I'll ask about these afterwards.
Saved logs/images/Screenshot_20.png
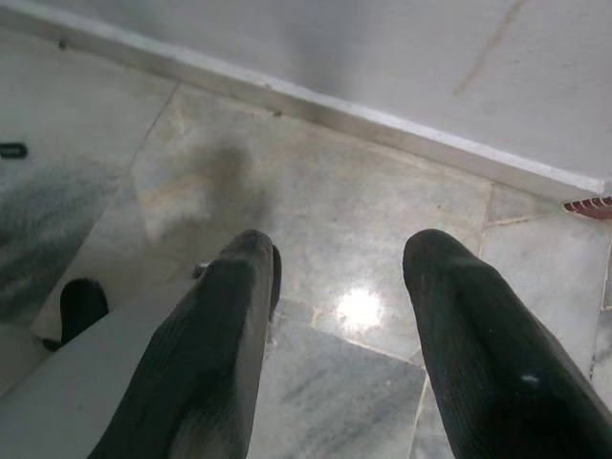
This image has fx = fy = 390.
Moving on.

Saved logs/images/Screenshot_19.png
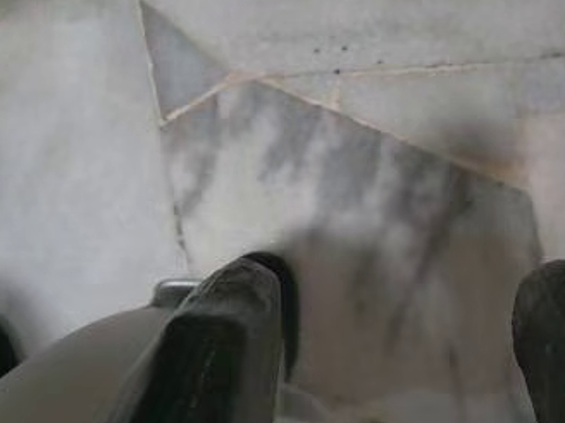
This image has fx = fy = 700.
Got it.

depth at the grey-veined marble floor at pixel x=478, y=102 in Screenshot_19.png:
627 mm
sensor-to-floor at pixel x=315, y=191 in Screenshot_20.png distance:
654 mm
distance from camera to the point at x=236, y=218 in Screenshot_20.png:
653 mm
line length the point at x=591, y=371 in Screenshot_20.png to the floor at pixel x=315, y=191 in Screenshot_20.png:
542 mm
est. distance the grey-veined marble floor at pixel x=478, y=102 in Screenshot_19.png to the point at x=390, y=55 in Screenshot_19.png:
91 mm
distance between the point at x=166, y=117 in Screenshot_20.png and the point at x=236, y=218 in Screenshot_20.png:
206 mm
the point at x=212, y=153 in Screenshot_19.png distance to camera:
650 mm
